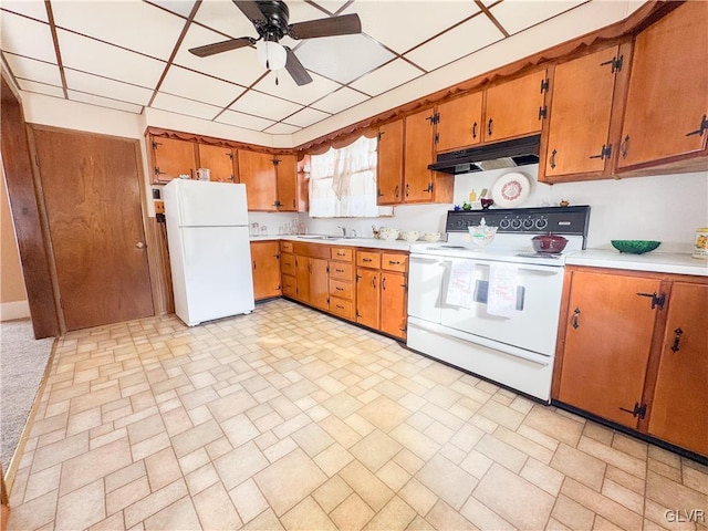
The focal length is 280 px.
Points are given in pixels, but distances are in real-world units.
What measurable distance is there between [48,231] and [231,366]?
2629 mm

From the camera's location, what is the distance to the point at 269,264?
13.6ft

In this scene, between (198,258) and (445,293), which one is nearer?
(445,293)

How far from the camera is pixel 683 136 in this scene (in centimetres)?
139

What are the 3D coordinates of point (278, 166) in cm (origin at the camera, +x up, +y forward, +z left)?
(154, 438, 118)

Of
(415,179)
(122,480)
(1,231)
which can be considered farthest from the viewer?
(1,231)

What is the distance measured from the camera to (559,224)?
2115 mm

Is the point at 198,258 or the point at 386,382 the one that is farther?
the point at 198,258

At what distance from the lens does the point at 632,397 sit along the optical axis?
5.00 feet

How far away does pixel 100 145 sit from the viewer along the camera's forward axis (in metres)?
3.22

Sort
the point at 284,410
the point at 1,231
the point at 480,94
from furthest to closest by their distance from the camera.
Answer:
the point at 1,231
the point at 480,94
the point at 284,410

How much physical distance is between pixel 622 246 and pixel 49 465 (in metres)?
3.43

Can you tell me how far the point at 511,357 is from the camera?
6.37 feet

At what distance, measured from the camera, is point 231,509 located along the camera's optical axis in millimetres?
1185

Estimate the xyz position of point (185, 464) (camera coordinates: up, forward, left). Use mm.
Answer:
(-999, 1417, 849)

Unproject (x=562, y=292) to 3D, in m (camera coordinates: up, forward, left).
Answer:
(-0.16, 1.71, -1.27)

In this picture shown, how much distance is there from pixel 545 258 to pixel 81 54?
3687 millimetres

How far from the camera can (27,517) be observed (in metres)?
1.16

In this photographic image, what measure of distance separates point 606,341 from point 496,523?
1.14 metres

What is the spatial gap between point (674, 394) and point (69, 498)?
2881 millimetres

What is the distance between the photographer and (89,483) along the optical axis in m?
1.32

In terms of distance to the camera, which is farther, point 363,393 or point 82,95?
point 82,95

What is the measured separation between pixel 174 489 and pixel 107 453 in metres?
0.53
